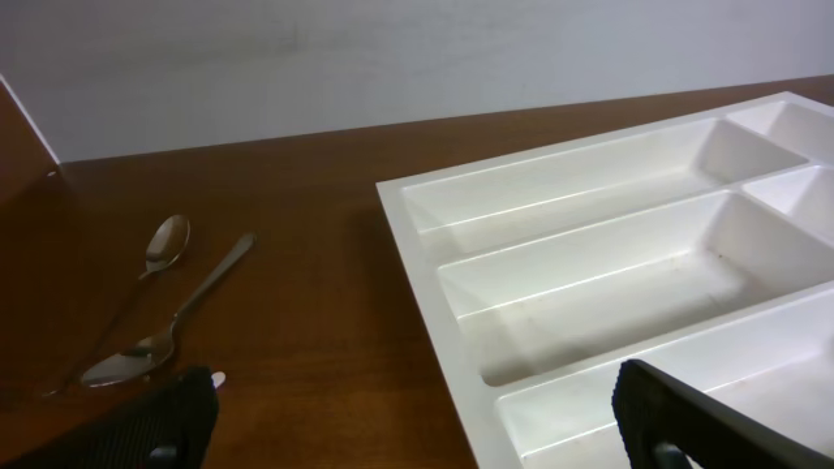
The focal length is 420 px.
### What is the distance between the camera and the metal spoon at (125, 365)?
28.9 cm.

### Determine the left-right offset of the metal spoon at (125, 365) from the fingertips.
Left by 20.2 cm.

